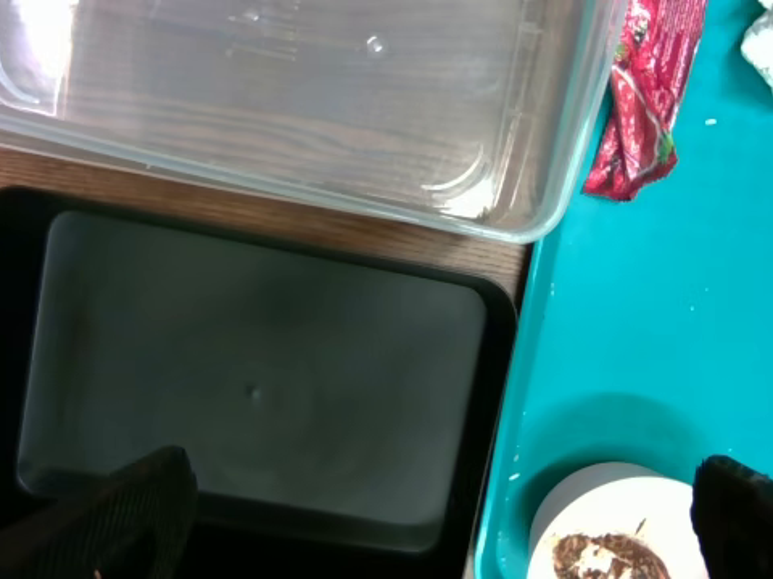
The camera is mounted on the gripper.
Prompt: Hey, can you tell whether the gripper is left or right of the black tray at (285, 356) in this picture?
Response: Right

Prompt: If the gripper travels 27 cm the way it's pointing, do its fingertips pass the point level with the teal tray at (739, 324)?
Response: Yes

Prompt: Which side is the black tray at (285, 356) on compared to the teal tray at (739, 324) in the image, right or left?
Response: Left

